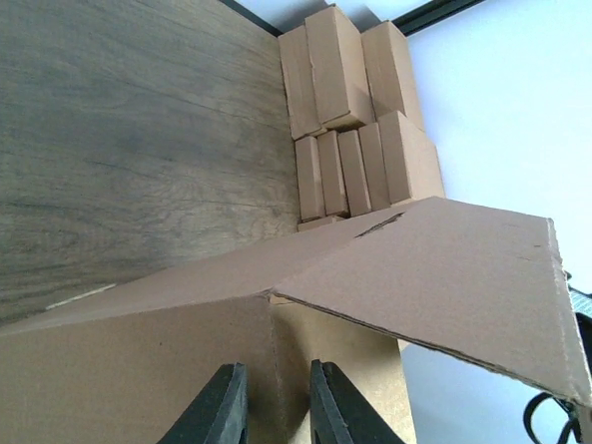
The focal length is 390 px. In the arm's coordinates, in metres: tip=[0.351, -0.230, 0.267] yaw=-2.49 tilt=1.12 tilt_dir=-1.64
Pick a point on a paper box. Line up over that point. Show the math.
Paper box: at (69, 391)
Spot straight below the gripper: (105, 380)
Error right in the image ≈ -0.004 m
Error up in the image ≈ -0.005 m
Image right, in the arm's axes = (cos(yaw), sin(yaw)) = (cos(-2.49), sin(-2.49)) = (-0.795, -0.606)
Image up, in the arm's axes = (-sin(yaw), cos(yaw)) = (0.606, -0.795)
Move = error right × image right + error up × image up = -0.004 × (-0.795, -0.606) + (-0.005) × (0.606, -0.795) = (0.000, 0.006) m
Goal = tip + move = (0.351, -0.230) + (0.000, 0.006) = (0.351, -0.224) m
Length of the move = √(0.000² + 0.006²) = 0.006 m
Lined up already (within 0.02 m)? 0.006 < 0.02, so yes
